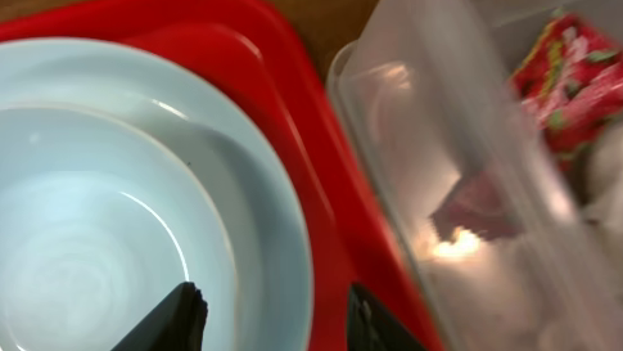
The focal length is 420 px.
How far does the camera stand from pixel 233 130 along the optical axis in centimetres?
16.4

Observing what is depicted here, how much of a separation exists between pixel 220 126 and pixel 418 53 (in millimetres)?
106

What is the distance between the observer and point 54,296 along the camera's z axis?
149 millimetres

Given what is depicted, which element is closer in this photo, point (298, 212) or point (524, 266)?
point (298, 212)

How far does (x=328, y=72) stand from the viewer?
18.7 cm

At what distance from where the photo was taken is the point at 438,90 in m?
0.207

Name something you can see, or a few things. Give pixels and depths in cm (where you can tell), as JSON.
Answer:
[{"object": "clear tub", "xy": [468, 156]}, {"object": "red tray", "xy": [301, 93], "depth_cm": 18.1}]

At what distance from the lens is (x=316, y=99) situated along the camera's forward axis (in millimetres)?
178

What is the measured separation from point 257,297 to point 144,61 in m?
0.102

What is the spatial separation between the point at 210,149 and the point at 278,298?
0.063 m

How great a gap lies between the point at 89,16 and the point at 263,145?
92 millimetres

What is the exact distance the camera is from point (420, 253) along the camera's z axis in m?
0.184

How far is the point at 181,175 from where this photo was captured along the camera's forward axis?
6.40 inches

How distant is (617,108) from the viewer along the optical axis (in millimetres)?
214

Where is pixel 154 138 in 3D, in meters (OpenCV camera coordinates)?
(-0.063, -0.015, 0.161)

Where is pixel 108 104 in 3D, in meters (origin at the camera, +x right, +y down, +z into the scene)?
(-0.081, -0.028, 0.158)

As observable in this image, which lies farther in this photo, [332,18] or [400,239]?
[332,18]

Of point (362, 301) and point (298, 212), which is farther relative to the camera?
point (298, 212)
